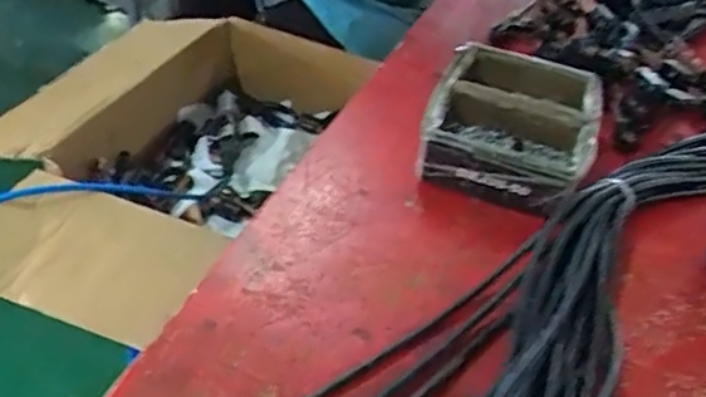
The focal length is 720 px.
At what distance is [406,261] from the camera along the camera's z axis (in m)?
0.740

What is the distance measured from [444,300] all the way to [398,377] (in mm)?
98

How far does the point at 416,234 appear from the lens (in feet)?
2.558

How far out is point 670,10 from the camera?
46.02 inches

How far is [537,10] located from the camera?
116.0 cm

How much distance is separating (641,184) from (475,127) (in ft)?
0.672

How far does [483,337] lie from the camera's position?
0.656 meters

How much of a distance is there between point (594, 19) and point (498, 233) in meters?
0.483

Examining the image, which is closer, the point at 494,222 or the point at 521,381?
the point at 521,381

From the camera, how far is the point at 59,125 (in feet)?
4.706

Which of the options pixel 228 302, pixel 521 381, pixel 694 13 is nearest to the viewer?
pixel 521 381

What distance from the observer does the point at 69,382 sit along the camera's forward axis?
1.489 metres

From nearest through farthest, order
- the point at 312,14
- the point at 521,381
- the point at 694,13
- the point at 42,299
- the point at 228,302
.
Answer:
1. the point at 521,381
2. the point at 228,302
3. the point at 42,299
4. the point at 694,13
5. the point at 312,14

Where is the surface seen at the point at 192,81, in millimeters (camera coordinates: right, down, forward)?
(-317, -233, 1429)

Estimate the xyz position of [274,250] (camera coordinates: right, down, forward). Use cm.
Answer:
(-8.1, 5.4, 74.4)

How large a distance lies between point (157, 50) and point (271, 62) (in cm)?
20.5

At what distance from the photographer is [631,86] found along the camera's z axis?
1.006 meters

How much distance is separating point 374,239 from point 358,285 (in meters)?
0.071

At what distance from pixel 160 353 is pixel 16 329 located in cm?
109.1

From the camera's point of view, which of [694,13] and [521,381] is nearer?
[521,381]

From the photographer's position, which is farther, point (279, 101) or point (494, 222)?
point (279, 101)

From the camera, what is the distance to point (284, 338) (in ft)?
2.193

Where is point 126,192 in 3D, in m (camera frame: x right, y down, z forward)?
(-0.289, -0.007, 0.919)
